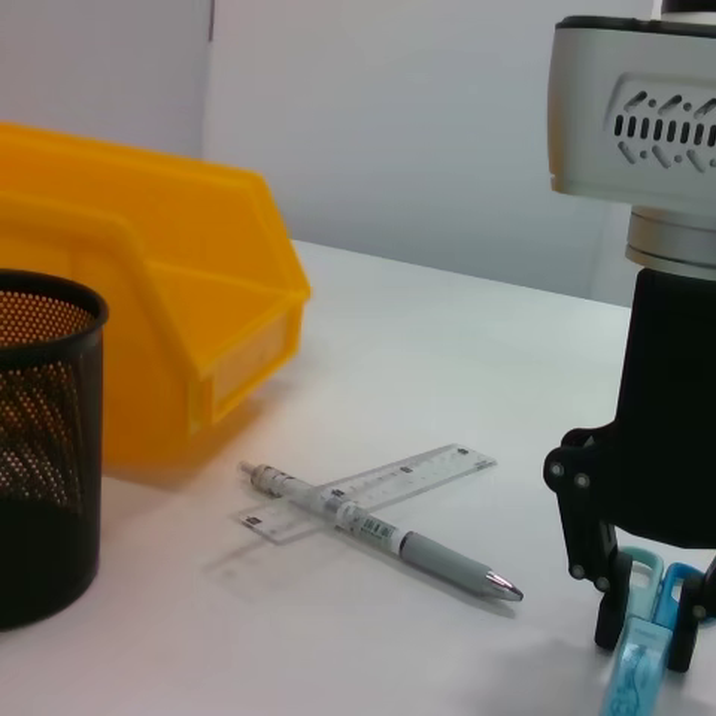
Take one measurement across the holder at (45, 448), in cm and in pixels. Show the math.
Real size ≈ 12.2 cm
Opposite edges: (54, 276), (54, 613)
Apparent size = 613 − 276 = 337 px
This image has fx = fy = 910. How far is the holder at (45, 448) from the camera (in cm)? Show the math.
Depth = focal length × real size ÷ apparent size = 910 × 12.2 ÷ 337 = 32.9 cm
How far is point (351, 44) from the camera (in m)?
0.84
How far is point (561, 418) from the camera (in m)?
0.56
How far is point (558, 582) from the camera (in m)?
0.39
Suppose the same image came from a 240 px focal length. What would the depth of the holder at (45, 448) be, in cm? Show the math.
Depth = focal length × real size ÷ apparent size = 240 × 12.2 ÷ 337 = 8.7 cm
